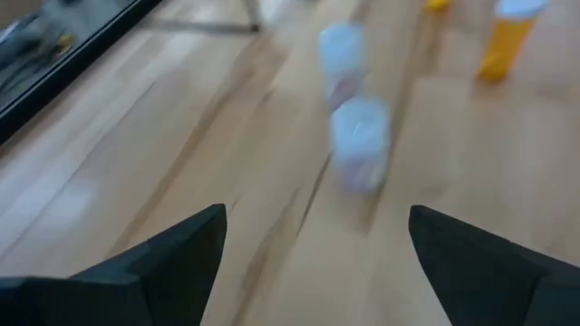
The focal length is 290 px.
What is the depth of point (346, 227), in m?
0.193
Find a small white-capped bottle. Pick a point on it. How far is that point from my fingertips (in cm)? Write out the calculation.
Where the fingertips would meet: pixel (319, 216), depth ~ 11.0 cm
Small white-capped bottle: pixel (341, 41), depth ~ 21.3 cm
Forward = object depth - fingertip depth = 21.3 - 11.0 = 10.3 cm
Right of the fingertips ~ 2.5 cm
Down from the fingertips ~ -11.0 cm
Distance = sqrt(forward**2 + right**2 + down**2) = sqrt(10.3**2 + 2.5**2 + (-11.0)**2) = 15.3 cm
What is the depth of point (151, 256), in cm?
6.6
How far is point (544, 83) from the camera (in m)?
0.226
